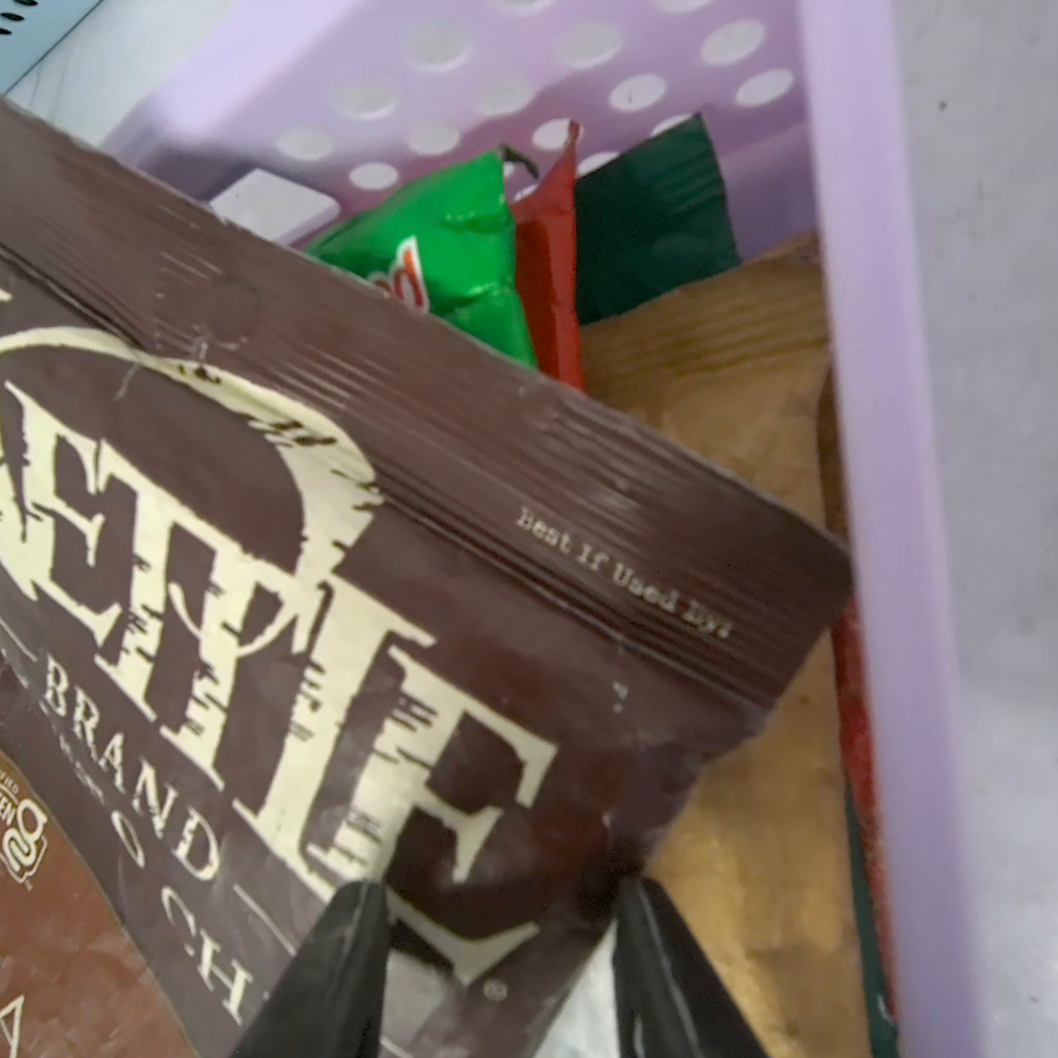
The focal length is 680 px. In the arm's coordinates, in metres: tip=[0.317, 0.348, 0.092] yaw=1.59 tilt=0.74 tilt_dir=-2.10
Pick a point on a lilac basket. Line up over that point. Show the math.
Lilac basket: pixel (419, 43)
Spot straight below the gripper: (503, 916)
Gap right in the picture: about -0.015 m
Gap up in the picture: about 0.113 m
Picture right, in the arm's axes = (cos(yaw), sin(yaw)) = (cos(1.59), sin(1.59)) = (-0.019, 1.000)
Picture up, in the arm's axes = (-sin(yaw), cos(yaw)) = (-1.000, -0.019)
Move = gap right * picture right + gap up * picture up = -0.015 * (-0.019, 1.000) + 0.113 * (-1.000, -0.019) = (-0.113, -0.017) m
Goal = tip + move = (0.317, 0.348) + (-0.113, -0.017) = (0.204, 0.331) m
Length of the move = sqrt((-0.113)^2 + (-0.017)^2) = 0.114 m
Lined up before the move (within 0.02 m)? 0.114 >= 0.02, so no
